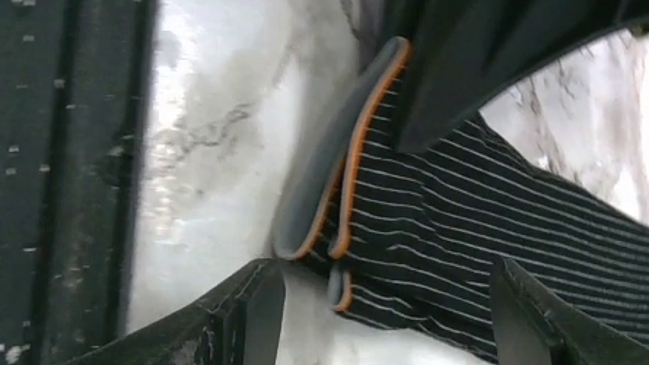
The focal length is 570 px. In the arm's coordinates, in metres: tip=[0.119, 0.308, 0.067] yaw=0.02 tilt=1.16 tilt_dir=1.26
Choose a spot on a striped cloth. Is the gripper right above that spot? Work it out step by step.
Striped cloth: at (406, 234)
Going straight down, the gripper lands at: (295, 281)
Error right in the picture ~ 0.032 m
Error up in the picture ~ 0.015 m
Picture right, in the arm's axes = (cos(yaw), sin(yaw)) = (cos(0.02), sin(0.02)) = (1.000, 0.020)
Picture up, in the arm's axes = (-sin(yaw), cos(yaw)) = (-0.020, 1.000)
Move = error right * picture right + error up * picture up = 0.032 * (1.000, 0.020) + 0.015 * (-0.020, 1.000) = (0.032, 0.016) m
Goal = tip + move = (0.119, 0.308) + (0.032, 0.016) = (0.151, 0.324) m
Length of the move = sqrt(0.032**2 + 0.016**2) = 0.036 m
Lined up (within 0.02 m)? 0.036 >= 0.02, so no
